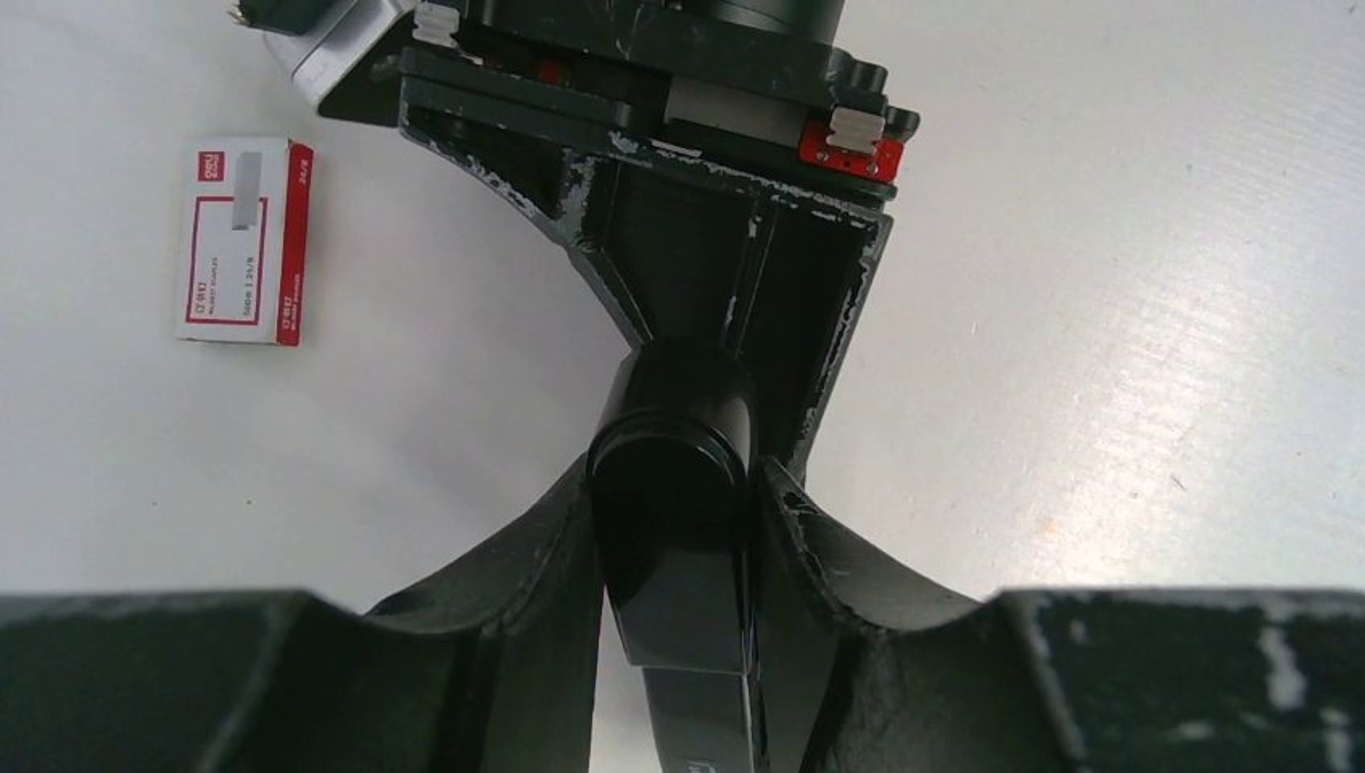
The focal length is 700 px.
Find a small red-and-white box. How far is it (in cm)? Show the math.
Position in the image: (243, 242)
Endpoints: (238, 341), (250, 137)
Size in pixels = sqrt((250 - 238)^2 + (341 - 137)^2) = 204 px
Real size: about 6.8 cm
Depth = focal length * real size / size in pixels = 700 * 6.8 / 204 = 23.3 cm
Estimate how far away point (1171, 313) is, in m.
0.213
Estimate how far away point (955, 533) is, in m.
0.217
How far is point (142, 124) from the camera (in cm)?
24.5
